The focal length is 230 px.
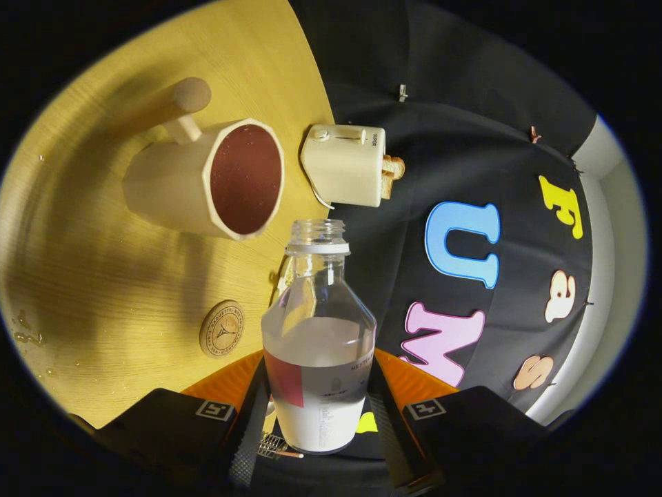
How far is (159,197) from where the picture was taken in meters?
0.09

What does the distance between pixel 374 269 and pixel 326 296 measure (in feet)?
1.97

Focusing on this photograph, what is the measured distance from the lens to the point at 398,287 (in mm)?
661

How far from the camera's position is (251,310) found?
31.0cm

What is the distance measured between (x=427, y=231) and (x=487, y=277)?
0.901 feet

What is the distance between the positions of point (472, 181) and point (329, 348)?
0.87 meters

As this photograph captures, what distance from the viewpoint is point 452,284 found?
63.5 centimetres

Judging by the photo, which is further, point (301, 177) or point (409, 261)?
point (409, 261)

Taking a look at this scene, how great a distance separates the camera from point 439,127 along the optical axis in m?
0.76

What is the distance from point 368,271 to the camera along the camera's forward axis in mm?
687

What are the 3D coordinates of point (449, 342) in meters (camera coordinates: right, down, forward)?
(0.383, 0.340, 0.593)

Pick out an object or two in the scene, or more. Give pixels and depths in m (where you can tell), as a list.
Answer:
- small round wooden coaster (222, 328): 0.240 m
- cream toaster (346, 163): 0.383 m
- wooden table (104, 290)
- clear uncapped bottle (319, 324)
- cream cup (206, 181): 0.080 m

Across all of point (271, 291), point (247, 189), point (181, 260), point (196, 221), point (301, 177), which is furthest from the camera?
point (301, 177)

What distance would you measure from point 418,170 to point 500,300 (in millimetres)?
598

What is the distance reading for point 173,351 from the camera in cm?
16.0

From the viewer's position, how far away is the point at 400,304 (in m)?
0.65

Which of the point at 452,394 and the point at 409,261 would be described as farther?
the point at 409,261

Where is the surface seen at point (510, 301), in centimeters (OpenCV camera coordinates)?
(63.0, 20.0, 58.2)
